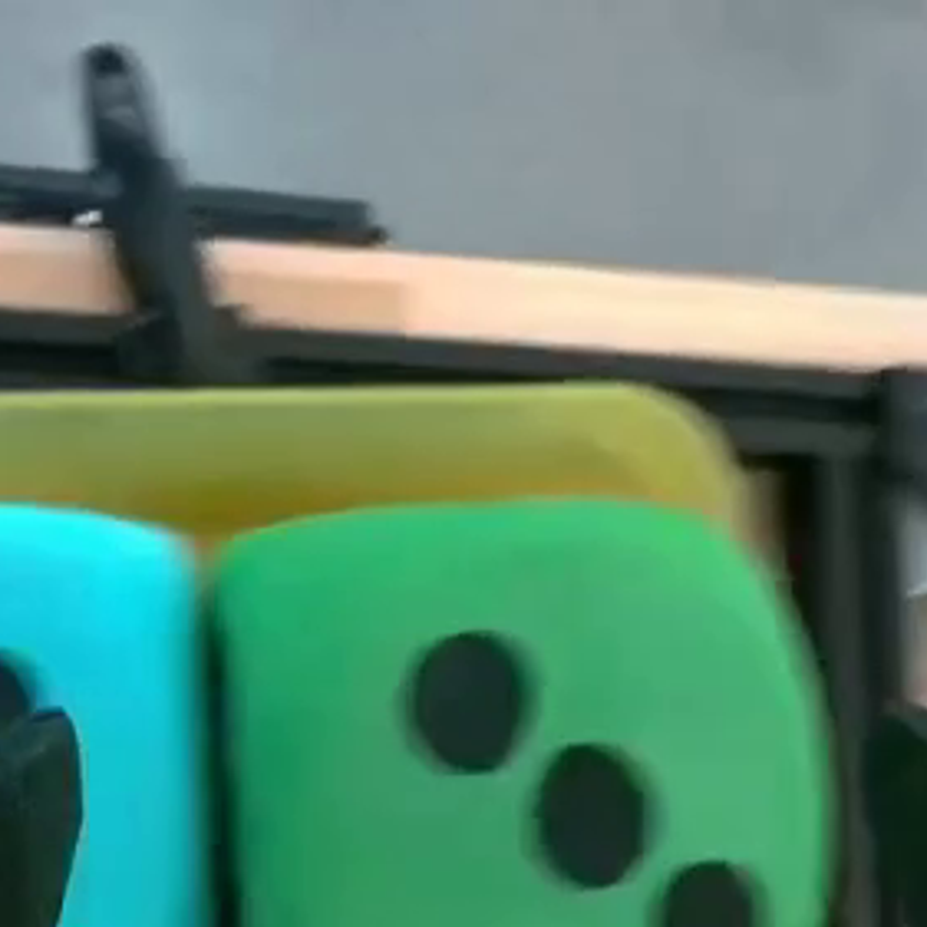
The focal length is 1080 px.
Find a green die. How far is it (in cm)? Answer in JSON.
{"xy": [526, 776], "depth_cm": 13.6}
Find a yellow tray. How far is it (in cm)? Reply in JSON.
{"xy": [212, 463], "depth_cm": 16.5}
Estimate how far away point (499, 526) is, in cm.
14.5
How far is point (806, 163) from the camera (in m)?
1.239
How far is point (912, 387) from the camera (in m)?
0.232
